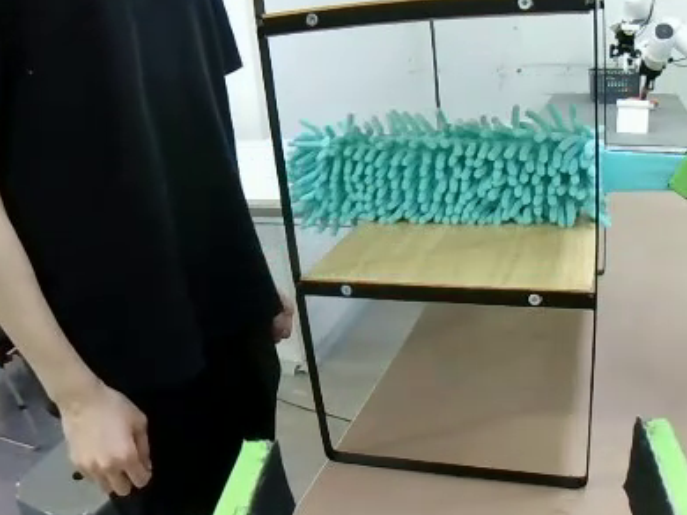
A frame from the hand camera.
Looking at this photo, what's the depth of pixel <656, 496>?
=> 10.6 centimeters
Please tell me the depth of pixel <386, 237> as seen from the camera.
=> 49.2 centimeters
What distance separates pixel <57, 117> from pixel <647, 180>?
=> 52.5 centimeters
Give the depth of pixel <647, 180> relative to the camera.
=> 45.5 centimeters
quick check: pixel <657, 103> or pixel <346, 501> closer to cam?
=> Pixel <346, 501>
